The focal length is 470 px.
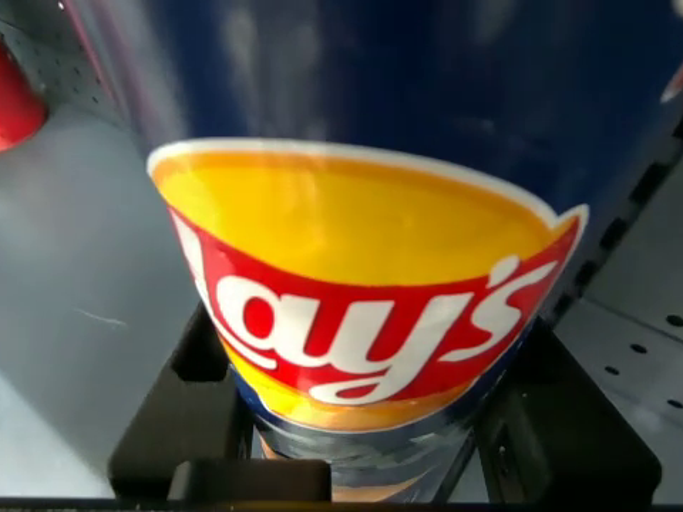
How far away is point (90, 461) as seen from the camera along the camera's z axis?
21.9 centimetres

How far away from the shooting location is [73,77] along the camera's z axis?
319 millimetres

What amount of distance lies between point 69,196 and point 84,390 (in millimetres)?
135

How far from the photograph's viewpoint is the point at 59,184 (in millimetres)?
308

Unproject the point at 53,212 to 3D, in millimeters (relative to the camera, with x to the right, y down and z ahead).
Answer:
(-189, -28, 296)

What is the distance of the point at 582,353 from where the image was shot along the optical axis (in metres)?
0.21

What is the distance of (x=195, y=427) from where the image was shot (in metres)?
0.07

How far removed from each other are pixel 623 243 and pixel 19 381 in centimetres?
29.2

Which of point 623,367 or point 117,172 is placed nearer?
point 623,367

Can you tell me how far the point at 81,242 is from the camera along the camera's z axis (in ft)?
0.93

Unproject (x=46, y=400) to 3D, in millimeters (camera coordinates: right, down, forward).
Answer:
(-156, 76, 238)

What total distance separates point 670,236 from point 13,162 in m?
0.38

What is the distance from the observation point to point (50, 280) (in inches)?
10.77

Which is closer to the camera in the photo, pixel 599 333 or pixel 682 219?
pixel 682 219

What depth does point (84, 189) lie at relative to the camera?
0.30m

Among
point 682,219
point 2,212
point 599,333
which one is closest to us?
point 682,219

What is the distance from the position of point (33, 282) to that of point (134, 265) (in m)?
0.06

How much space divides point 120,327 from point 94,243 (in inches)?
2.49

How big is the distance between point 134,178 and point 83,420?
0.16 m

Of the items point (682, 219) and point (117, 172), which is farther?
point (117, 172)

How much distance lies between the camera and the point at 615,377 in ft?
0.68

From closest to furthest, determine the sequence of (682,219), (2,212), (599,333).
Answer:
(682,219)
(599,333)
(2,212)

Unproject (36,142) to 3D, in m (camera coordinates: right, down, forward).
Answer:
(-0.221, -0.082, 0.327)
